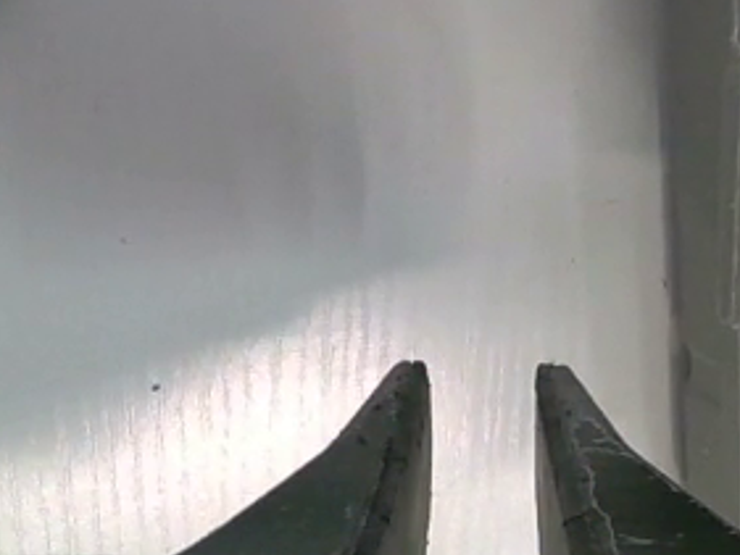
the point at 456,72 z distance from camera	164 mm
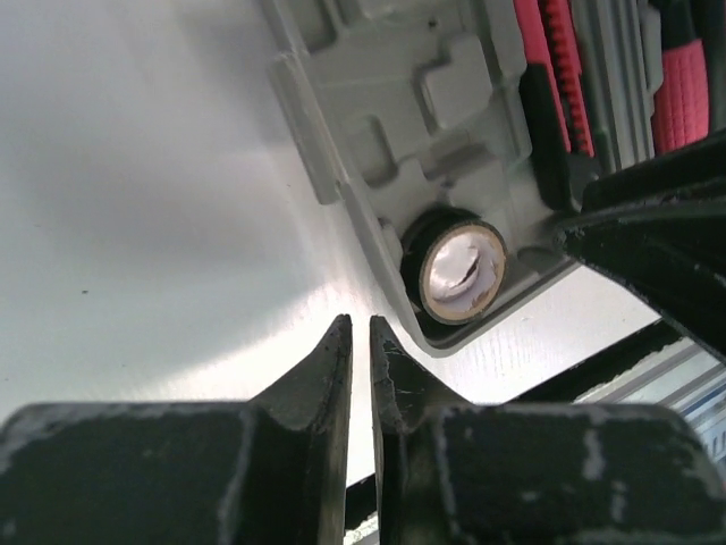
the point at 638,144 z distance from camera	193 mm
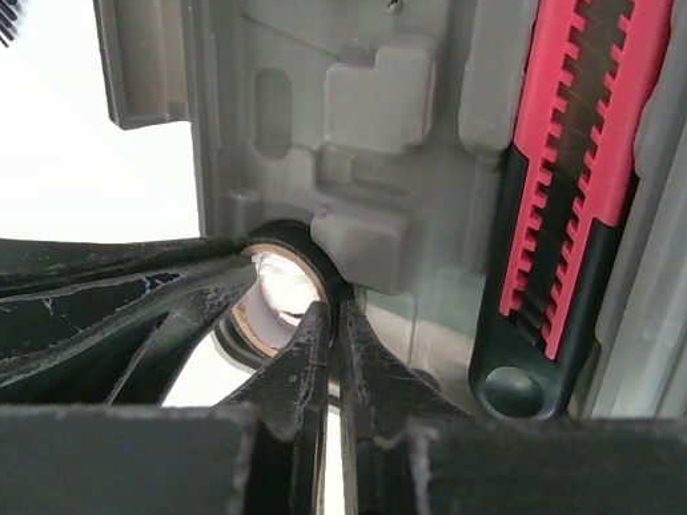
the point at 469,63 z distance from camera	106 mm
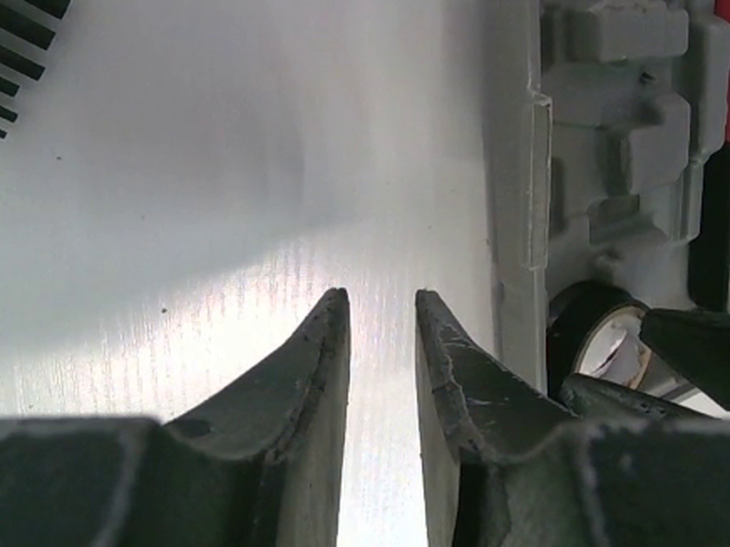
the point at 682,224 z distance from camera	224 mm
